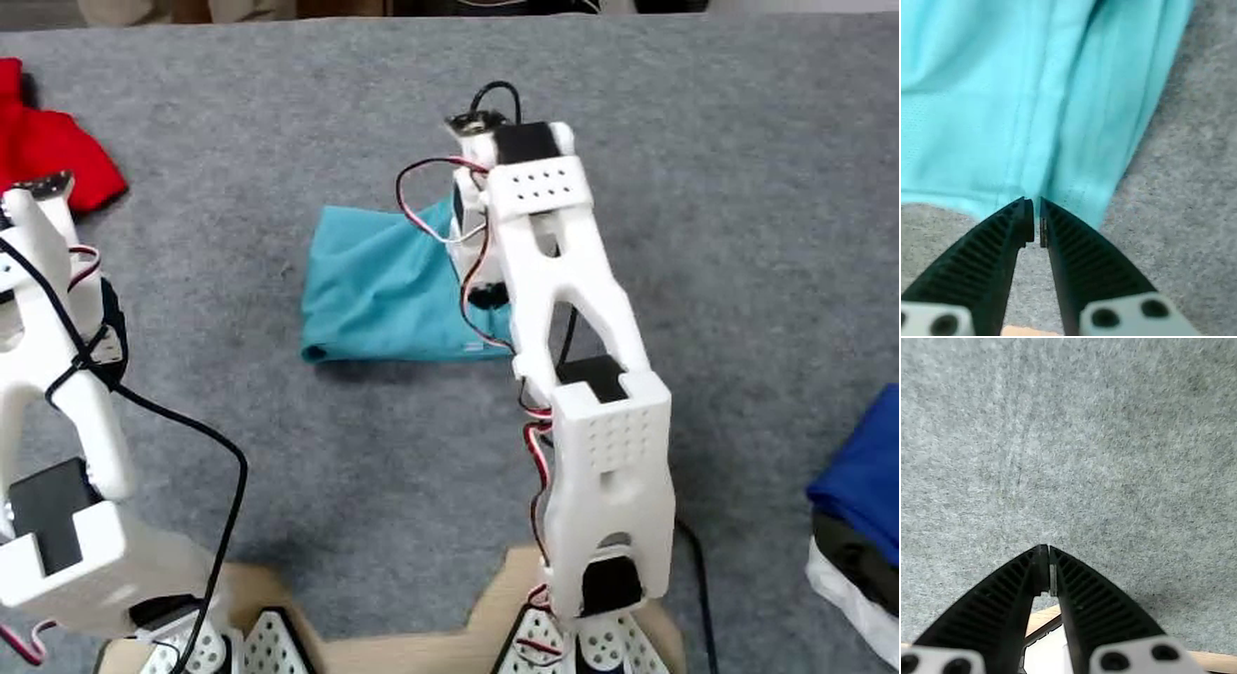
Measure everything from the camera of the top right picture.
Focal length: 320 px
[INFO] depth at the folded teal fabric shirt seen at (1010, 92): 14 centimetres
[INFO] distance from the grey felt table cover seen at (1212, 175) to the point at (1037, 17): 12 centimetres
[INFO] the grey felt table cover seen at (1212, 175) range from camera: 17 centimetres
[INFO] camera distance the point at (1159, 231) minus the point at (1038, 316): -5 centimetres
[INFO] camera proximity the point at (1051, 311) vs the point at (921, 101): the point at (921, 101)
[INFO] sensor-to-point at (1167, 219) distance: 19 centimetres
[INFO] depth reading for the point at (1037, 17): 12 centimetres
